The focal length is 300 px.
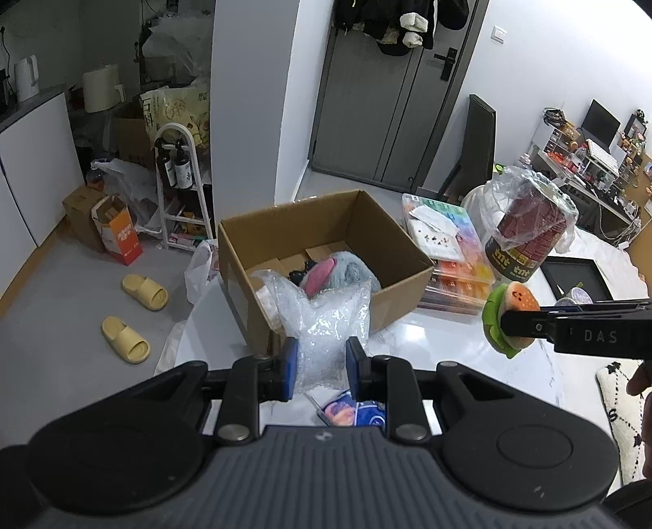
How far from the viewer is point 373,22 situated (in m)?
1.087

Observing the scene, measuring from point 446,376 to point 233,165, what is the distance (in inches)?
41.26

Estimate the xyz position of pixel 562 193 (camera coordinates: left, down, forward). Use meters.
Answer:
(-0.387, -0.127, 0.365)

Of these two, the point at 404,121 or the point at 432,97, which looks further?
the point at 404,121

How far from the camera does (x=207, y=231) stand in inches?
46.95

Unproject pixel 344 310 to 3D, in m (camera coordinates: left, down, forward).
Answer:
(-0.011, 0.020, 0.160)

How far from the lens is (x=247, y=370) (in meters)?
0.091

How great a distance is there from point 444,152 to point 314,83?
0.936 m

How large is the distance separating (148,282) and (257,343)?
40.06 inches

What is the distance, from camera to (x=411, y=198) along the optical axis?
1.671 feet

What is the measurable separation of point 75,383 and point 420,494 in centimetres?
128.9

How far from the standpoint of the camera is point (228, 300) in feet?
1.214

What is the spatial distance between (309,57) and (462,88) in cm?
99.4

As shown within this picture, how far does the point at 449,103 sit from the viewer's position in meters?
1.481

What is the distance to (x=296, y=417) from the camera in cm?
29.1

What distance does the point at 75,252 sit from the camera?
1178mm

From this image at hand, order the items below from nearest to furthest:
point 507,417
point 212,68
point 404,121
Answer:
point 507,417 → point 212,68 → point 404,121

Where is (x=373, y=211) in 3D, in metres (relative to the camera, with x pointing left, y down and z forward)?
(-0.068, -0.081, 0.397)

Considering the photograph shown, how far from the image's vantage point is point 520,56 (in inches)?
44.64

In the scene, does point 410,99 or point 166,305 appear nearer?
point 166,305

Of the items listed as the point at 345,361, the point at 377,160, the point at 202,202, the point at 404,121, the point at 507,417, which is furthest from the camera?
the point at 377,160

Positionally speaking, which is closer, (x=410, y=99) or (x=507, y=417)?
(x=507, y=417)

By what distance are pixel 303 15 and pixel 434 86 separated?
1.098 meters
